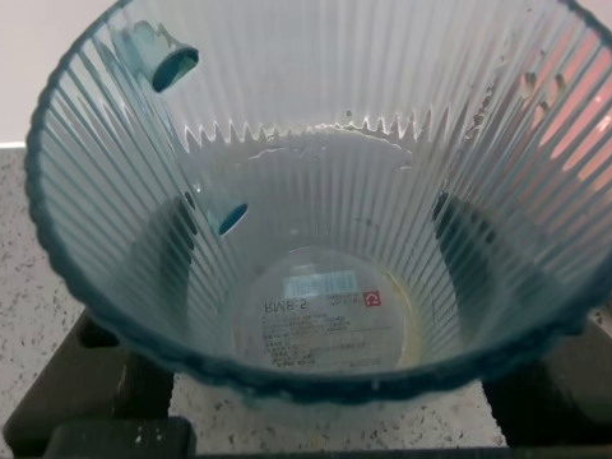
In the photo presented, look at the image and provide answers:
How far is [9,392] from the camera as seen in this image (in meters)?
0.19

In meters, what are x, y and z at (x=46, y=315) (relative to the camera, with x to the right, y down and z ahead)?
(-0.139, 0.046, 0.211)

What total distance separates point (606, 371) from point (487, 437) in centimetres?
12.4

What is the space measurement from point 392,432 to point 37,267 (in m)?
0.21

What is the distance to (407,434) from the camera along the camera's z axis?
0.18 metres

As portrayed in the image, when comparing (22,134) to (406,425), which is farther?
(22,134)

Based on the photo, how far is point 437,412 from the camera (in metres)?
0.18

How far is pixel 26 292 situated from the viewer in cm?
21.9

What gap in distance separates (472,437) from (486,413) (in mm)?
12

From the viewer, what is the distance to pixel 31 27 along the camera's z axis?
0.725 ft

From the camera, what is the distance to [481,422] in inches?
7.06

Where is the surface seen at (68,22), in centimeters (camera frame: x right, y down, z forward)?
(-13.3, -11.6, 22.0)

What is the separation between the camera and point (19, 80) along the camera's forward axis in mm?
247

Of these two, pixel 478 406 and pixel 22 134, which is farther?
pixel 22 134

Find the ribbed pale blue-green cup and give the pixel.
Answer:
(327, 191)

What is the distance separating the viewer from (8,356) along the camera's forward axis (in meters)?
0.20

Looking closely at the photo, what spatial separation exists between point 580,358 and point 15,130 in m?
0.34
